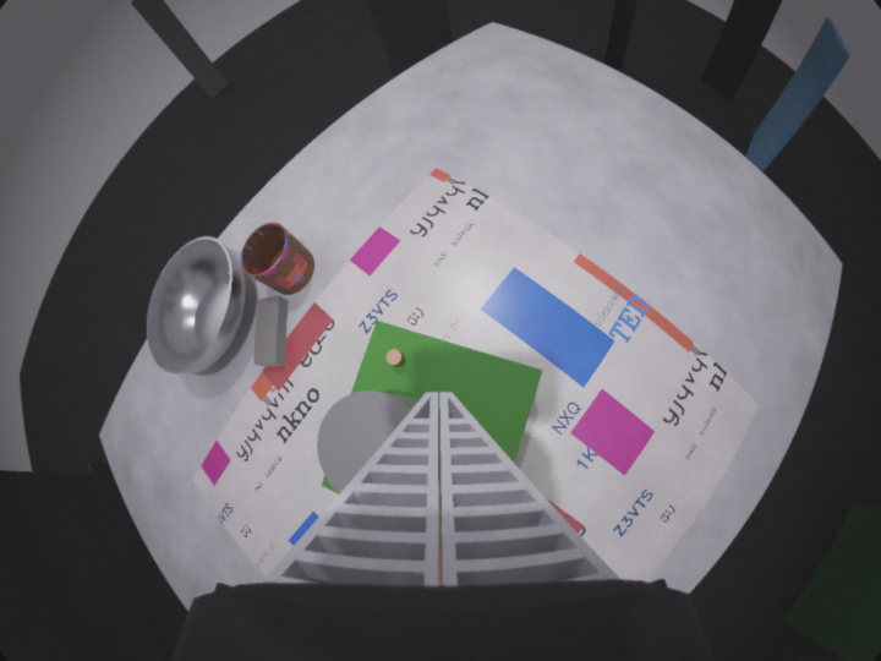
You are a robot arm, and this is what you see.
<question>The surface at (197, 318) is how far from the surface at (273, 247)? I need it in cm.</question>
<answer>12</answer>
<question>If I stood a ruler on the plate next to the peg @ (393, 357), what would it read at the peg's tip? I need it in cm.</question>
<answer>1</answer>
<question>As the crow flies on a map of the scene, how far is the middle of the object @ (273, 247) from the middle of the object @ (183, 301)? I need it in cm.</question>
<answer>10</answer>
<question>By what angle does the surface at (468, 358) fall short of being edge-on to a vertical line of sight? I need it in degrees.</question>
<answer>90</answer>
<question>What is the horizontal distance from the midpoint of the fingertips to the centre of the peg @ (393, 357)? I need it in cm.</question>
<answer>4</answer>
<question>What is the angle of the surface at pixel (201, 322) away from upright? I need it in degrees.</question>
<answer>90</answer>
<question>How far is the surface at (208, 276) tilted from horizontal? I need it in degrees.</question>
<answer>36</answer>
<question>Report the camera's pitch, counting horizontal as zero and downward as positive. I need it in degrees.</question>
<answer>74</answer>
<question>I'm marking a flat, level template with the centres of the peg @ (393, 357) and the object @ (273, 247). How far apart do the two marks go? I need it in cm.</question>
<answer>15</answer>
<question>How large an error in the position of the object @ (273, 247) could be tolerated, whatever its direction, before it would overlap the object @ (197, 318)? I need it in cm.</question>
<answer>1</answer>
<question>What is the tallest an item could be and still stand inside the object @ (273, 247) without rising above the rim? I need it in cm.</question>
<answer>4</answer>
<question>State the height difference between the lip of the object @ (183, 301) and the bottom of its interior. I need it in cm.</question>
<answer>4</answer>
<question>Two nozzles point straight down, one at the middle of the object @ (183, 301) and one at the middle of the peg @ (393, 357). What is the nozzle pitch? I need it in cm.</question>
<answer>22</answer>
